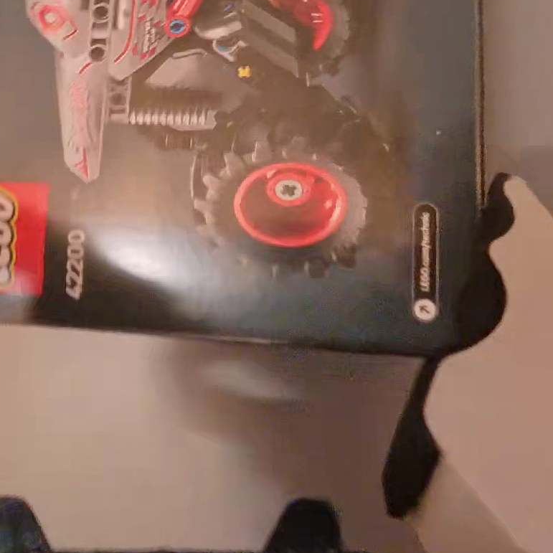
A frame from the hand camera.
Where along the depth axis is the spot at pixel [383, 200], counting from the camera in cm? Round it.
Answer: Estimated at 14 centimetres.
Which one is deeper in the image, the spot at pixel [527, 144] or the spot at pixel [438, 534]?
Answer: The spot at pixel [527, 144], by depth.
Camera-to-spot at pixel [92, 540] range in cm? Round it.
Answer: 24 centimetres, roughly.
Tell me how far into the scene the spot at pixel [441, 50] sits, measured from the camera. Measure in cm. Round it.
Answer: It's about 14 centimetres away.
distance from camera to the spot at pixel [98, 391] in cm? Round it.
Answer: That's 24 centimetres.
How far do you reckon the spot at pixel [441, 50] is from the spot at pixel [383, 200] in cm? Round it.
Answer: approx 4 centimetres
